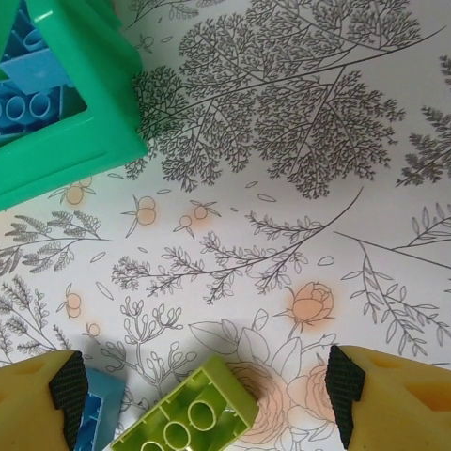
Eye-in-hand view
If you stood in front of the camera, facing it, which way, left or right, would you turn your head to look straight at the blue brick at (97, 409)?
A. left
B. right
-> B.
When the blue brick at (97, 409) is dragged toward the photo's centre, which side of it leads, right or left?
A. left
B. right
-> B.
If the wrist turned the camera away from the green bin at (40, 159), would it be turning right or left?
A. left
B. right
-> B.
